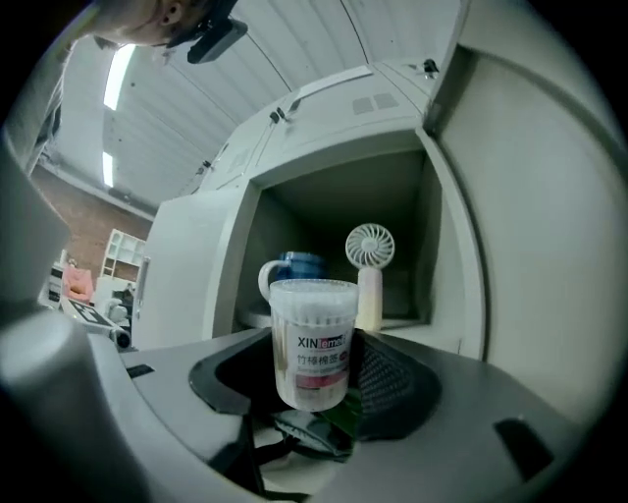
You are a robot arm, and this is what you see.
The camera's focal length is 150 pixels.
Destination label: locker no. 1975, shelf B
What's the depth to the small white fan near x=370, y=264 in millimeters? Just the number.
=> 173
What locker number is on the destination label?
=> Locker no. 1975
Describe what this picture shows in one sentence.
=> A gripper holds a plastic jar in front of an open, light-coloured locker that has a blue mug and a small handheld fan inside.
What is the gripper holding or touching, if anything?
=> The gripper is holding a clear plastic jar with a white lid and a printed label.
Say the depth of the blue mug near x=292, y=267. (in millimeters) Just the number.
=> 196
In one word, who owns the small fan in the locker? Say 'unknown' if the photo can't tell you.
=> Unknown
